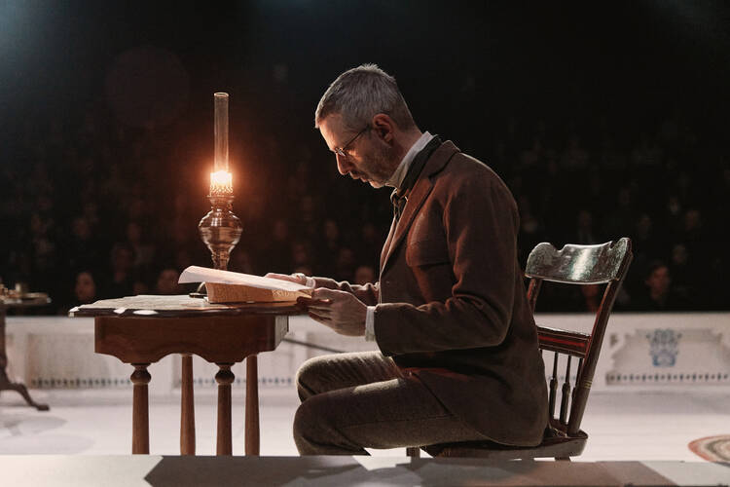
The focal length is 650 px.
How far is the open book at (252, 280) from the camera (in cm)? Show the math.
Opposite edges: (178, 278), (310, 288)
Actual span ≈ 29.8 cm
Span in pixels = √((310 − 178)² + (288 − 278)²) = 132 px
Depth = focal length × actual span ÷ span in pixels = 650 × 29.8 ÷ 132 = 146.7 cm
